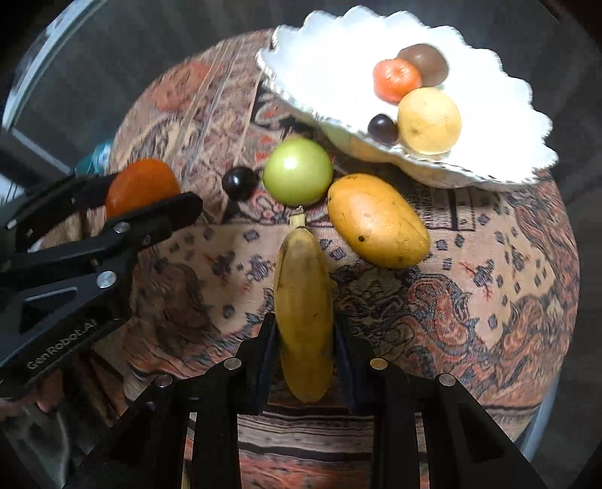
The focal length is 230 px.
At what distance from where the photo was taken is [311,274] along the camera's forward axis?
104 millimetres

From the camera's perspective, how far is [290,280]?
104 mm

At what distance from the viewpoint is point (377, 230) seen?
12.8 centimetres

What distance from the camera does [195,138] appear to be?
204 mm

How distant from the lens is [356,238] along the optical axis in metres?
0.134

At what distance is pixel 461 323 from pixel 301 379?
12.0 centimetres

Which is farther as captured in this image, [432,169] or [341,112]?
[341,112]

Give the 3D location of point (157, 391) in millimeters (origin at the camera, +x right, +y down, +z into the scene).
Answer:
(-48, 43, 55)

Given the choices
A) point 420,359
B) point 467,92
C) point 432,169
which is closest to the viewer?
point 432,169

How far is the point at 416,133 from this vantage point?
13.3 cm

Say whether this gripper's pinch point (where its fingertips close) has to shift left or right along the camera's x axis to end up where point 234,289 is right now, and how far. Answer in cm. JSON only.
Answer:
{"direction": "left", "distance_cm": 5.1}

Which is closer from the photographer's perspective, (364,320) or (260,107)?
(364,320)

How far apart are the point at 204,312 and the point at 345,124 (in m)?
0.155

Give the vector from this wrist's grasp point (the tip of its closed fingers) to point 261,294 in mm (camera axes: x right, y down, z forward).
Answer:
(-30, -11, 29)

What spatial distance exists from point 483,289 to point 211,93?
1.155ft

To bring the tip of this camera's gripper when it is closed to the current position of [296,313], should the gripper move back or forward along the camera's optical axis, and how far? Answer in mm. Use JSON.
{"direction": "back", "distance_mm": 29}

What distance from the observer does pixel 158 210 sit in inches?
3.53

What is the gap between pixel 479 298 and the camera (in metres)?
0.133

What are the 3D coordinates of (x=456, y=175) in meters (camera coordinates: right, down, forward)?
(0.078, -0.043, 0.096)

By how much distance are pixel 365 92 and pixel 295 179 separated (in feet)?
0.478

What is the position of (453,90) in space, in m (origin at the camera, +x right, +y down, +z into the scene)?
(0.173, -0.194, 0.172)

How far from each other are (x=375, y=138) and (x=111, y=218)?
0.580ft

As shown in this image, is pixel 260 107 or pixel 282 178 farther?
pixel 260 107

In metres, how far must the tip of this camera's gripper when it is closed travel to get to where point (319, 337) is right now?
0.030

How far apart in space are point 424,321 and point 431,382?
0.273 feet

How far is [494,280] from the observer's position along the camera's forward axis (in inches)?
5.12

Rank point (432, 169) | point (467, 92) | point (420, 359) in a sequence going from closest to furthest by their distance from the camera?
point (432, 169) < point (420, 359) < point (467, 92)
